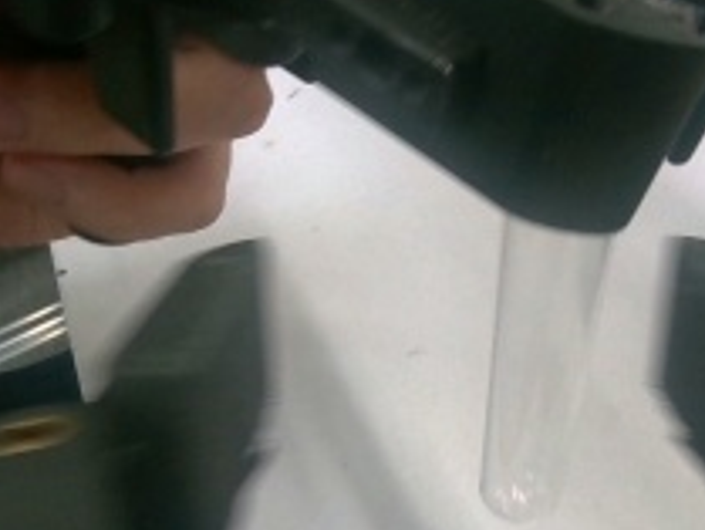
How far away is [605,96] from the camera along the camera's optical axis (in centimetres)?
6.4

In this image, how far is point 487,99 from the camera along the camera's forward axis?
0.235ft

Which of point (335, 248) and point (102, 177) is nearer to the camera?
point (102, 177)

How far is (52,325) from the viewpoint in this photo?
1.345m

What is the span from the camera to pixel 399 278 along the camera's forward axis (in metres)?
0.261

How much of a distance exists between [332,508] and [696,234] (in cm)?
15.1

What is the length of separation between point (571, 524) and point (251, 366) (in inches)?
4.96

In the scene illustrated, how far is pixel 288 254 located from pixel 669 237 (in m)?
0.139

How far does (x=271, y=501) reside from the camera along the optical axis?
210 millimetres

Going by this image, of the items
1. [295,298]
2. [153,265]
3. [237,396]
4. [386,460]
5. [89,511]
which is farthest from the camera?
[153,265]

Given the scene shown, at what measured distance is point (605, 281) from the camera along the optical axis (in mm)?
236

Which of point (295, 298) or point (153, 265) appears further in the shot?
point (153, 265)

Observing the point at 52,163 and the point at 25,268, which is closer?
the point at 52,163

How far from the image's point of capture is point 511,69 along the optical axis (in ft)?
0.225

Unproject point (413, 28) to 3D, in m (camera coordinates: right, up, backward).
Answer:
(0.006, 0.023, -0.073)

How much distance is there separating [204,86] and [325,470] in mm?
119

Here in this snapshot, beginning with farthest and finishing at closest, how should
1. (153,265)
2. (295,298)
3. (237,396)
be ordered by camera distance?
1. (153,265)
2. (295,298)
3. (237,396)

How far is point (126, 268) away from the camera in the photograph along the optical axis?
0.998ft

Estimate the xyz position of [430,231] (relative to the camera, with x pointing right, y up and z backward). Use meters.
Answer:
(0.030, 0.012, -0.274)

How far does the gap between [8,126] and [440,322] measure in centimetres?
14.4

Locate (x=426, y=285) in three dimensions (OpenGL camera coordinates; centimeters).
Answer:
(2.6, -0.7, -25.5)

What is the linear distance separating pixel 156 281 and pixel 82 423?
0.225m

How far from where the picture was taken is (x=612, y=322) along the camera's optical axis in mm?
224
